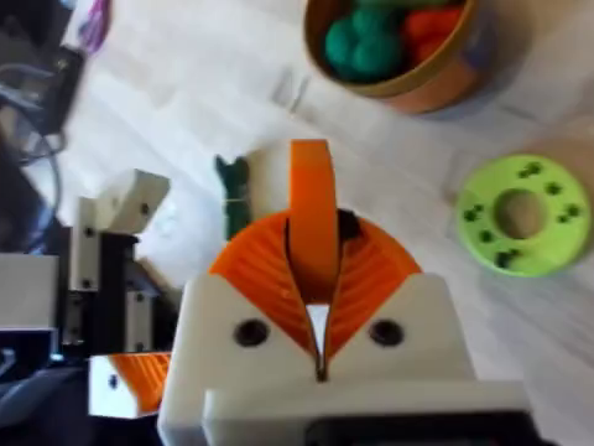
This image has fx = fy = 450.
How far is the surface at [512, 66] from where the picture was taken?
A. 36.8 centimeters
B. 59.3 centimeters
A.
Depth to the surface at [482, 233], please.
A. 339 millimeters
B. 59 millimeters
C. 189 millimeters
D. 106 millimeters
A.
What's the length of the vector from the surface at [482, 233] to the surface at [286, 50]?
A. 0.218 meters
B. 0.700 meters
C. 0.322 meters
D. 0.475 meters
C.
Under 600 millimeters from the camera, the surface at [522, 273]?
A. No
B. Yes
B.
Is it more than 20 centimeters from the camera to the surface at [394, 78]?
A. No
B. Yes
B.
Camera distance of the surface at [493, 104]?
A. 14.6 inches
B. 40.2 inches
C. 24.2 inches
A.
